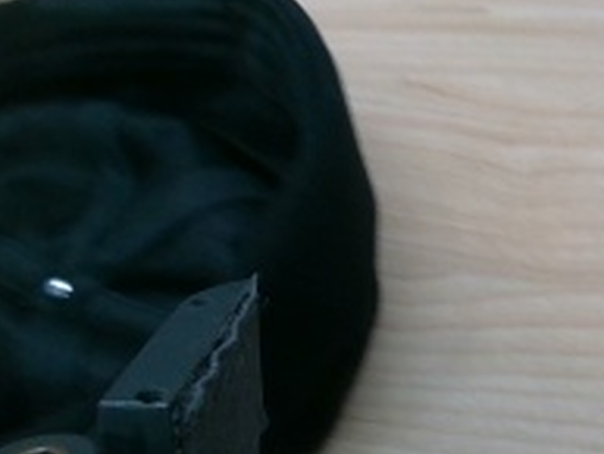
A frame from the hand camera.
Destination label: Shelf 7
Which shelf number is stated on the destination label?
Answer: Shelf 7
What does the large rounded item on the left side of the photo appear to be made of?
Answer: It appears to be made of fabric.
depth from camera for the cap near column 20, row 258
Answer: 219 millimetres
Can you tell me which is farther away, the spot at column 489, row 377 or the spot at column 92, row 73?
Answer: The spot at column 92, row 73
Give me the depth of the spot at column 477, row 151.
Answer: 232 millimetres
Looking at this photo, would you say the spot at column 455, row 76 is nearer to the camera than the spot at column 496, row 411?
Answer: No
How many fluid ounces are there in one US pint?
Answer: There are 16 US fluid ounces in one US pint.
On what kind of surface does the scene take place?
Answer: The scene takes place on a pale surface with a wood-grain pattern.
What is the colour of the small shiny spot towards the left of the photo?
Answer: Silvery white
